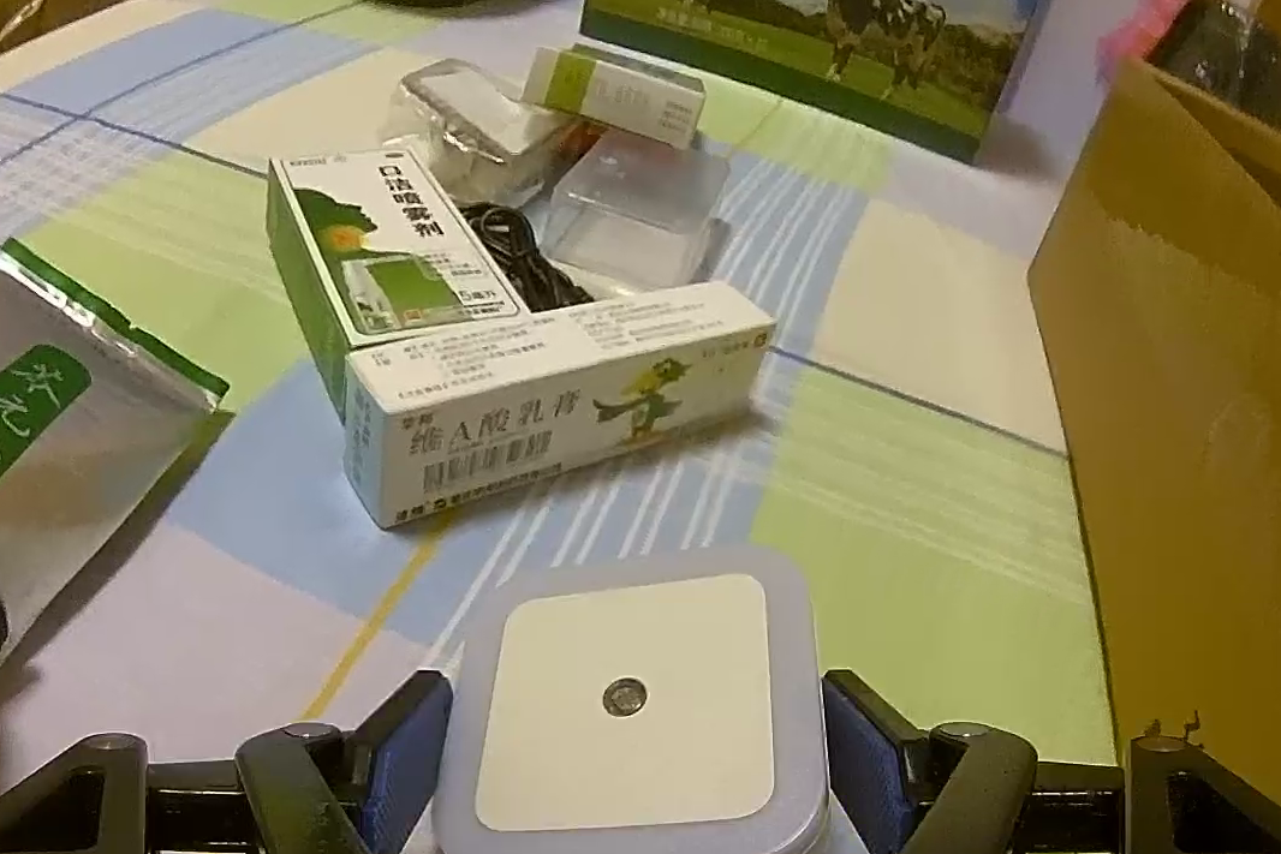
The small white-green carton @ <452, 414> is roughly 1.7 in across.
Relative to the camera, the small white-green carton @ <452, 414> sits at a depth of 8.2 in.
